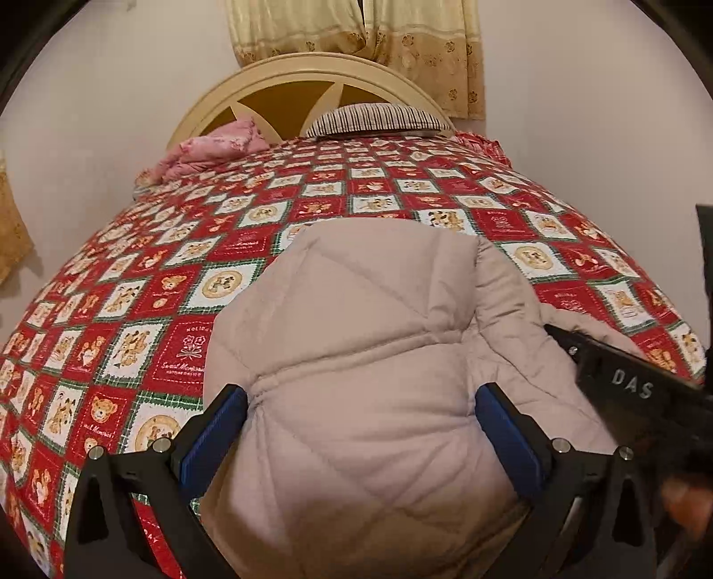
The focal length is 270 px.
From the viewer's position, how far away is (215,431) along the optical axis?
0.077 meters

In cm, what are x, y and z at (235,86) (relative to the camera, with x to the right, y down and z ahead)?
(-68.2, -121.7, 103.5)

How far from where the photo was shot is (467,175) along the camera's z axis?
0.549 meters

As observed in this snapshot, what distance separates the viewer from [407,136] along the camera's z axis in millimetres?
1039

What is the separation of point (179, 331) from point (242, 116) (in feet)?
4.977

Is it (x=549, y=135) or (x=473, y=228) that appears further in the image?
(x=549, y=135)

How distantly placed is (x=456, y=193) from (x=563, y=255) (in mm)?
246

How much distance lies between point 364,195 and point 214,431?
18.04 inches

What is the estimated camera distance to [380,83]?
3.624ft

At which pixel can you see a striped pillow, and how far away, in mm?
[379, 118], 1001 mm

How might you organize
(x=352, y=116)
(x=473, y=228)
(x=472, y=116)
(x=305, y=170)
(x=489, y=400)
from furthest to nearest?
(x=472, y=116) → (x=352, y=116) → (x=305, y=170) → (x=473, y=228) → (x=489, y=400)

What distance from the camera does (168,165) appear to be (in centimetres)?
93.7

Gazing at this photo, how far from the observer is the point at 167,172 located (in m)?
0.941

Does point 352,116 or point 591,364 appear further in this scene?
point 352,116

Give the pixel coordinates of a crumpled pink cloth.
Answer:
(214,148)

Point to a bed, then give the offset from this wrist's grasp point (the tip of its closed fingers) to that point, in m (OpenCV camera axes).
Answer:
(133,285), offset (-0.337, -0.067, 0.179)

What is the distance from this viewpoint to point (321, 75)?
3.487ft

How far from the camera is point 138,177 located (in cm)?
115.9

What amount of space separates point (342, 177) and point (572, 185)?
1424 millimetres

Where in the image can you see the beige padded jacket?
[369,348]

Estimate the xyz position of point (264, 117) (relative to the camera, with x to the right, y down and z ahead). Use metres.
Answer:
(-0.518, -1.050, 1.195)
